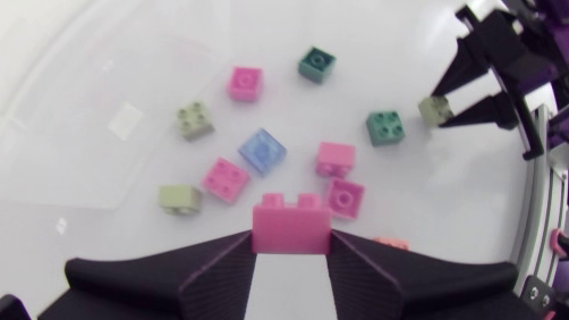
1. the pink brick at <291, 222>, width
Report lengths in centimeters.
2.0 centimeters
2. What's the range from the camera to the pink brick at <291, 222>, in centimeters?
9.8 centimeters
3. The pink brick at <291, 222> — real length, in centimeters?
3.1 centimeters
